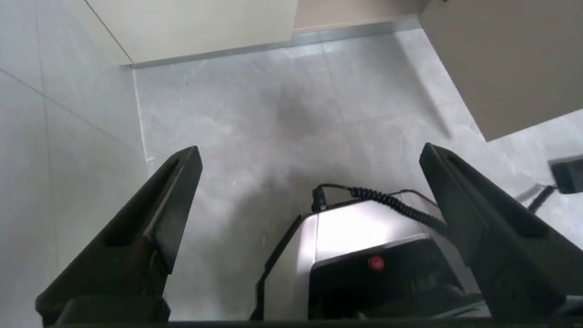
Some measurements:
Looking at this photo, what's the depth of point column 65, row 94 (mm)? 487
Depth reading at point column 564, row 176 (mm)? 902
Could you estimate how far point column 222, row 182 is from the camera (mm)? 797
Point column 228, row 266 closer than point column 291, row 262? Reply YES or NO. NO
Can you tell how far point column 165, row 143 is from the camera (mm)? 803
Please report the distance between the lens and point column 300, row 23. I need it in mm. 803
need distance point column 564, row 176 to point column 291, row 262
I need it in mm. 927
